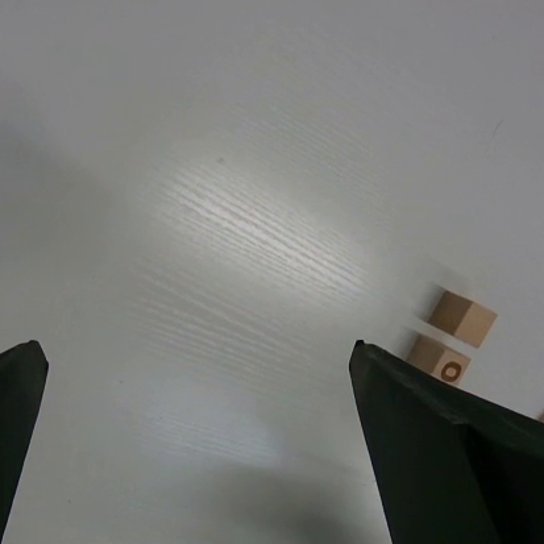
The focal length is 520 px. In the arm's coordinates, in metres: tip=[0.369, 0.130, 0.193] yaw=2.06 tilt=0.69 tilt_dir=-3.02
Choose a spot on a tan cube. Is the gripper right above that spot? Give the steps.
Tan cube: at (457, 316)
Where the gripper would land: (120, 252)
Gap right in the image ≈ 0.244 m
Gap up in the image ≈ -0.059 m
Image right, in the arm's axes = (cos(yaw), sin(yaw)) = (cos(2.06), sin(2.06)) = (-0.470, 0.883)
Image up, in the arm's axes = (-sin(yaw), cos(yaw)) = (-0.883, -0.470)
Move = gap right · image right + gap up · image up = 0.244 · (-0.470, 0.883) + (-0.059) · (-0.883, -0.470) = (-0.063, 0.243) m
Target = tip + move = (0.369, 0.130) + (-0.063, 0.243) = (0.306, 0.373) m
Distance to move = √((-0.063)² + 0.243²) = 0.251 m
Lined up (within 0.02 m)? 0.251 ≥ 0.02, so no
